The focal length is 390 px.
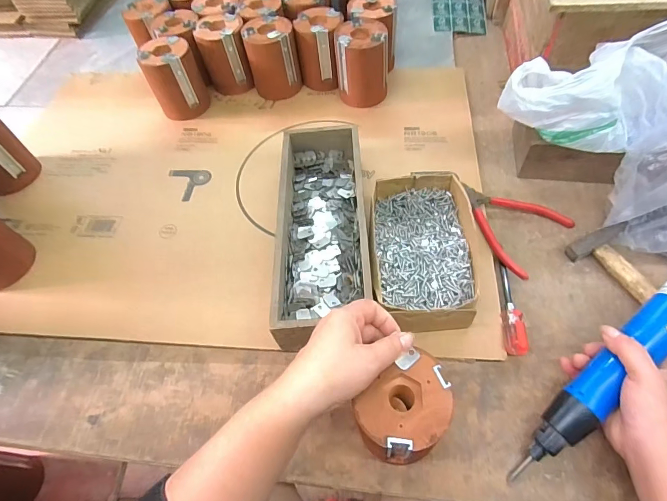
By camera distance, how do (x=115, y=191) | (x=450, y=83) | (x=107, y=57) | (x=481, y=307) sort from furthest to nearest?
(x=107, y=57) → (x=450, y=83) → (x=115, y=191) → (x=481, y=307)

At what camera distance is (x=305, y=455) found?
14.94 inches

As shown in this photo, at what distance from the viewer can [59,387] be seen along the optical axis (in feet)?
1.44

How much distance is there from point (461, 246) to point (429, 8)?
0.59m

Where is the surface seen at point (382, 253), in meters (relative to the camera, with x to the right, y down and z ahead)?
(0.056, 0.003, 0.445)

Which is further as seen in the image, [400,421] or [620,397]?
[620,397]

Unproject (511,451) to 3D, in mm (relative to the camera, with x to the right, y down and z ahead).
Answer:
(166, 187, 366)

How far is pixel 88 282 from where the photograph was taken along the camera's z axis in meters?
0.49

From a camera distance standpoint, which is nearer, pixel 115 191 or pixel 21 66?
pixel 115 191

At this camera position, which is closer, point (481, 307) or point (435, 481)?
point (435, 481)

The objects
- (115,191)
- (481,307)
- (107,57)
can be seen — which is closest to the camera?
(481,307)

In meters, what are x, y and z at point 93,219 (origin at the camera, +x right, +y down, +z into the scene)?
(-0.329, -0.043, 0.551)

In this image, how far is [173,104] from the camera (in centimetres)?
62.1

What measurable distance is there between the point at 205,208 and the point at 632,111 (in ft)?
1.77

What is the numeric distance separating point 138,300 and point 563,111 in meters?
0.54

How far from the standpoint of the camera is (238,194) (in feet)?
1.83

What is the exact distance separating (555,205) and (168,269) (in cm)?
50.4

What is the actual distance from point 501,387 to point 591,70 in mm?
346

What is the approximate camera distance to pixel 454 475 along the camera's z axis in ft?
1.18

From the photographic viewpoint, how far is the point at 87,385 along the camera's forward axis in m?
0.44

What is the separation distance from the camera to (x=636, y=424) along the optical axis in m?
0.32

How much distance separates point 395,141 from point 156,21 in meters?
0.44

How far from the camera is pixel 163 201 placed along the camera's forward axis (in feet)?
1.83
